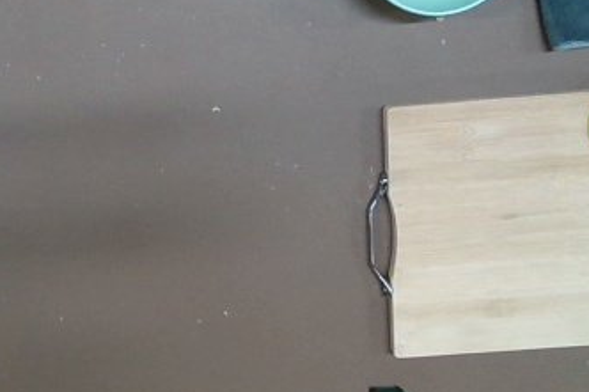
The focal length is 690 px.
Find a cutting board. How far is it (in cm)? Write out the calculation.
Position in the image: (526, 231)
Opposite edges: (568, 94), (585, 345)
Size in the image = √((585 − 568)² + (345 − 94)²) = 252 px
Physical size ≈ 23.7 cm
Distance = focal length × physical size ÷ size in the image = 690 × 23.7 ÷ 252 = 64.9 cm
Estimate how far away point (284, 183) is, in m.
0.62
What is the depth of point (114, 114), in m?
0.61
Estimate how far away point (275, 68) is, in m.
0.60
